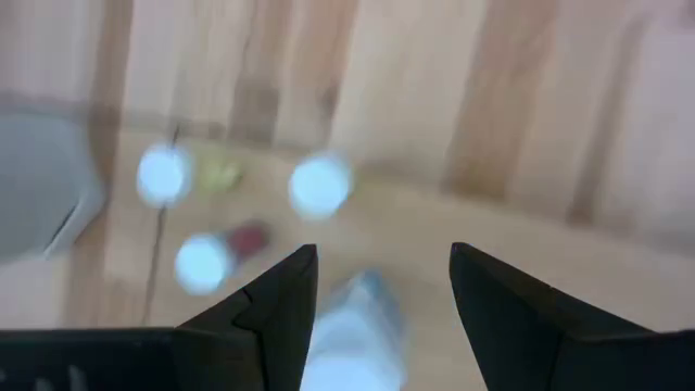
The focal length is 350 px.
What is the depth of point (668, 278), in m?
0.20
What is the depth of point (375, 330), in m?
0.16
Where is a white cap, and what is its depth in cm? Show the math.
Location: (165, 169)
Endpoints: (165, 144), (165, 205)
Size in the image = 205 − 144 = 61 px
Physical size ≈ 3.0 cm
Depth = focal length × physical size ÷ size in the image = 350 × 3.0 ÷ 61 = 17.2 cm
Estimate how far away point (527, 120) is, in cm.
24.3
